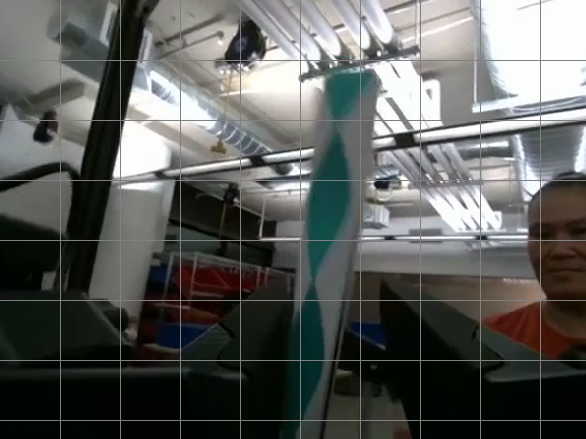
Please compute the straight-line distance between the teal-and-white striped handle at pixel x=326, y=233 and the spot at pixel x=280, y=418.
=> 4.1 cm
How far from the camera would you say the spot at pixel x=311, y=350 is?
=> 7.8 cm
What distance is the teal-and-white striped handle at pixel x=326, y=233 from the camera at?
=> 7.6 cm
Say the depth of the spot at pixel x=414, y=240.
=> 518.1 cm
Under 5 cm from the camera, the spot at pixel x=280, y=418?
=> no
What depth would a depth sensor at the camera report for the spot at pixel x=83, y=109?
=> 383.8 cm
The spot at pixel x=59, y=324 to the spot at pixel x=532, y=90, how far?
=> 257.1 cm
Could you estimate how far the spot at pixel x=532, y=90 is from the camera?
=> 215.2 cm
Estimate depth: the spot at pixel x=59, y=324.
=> 13.3 cm
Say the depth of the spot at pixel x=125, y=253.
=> 427.3 cm
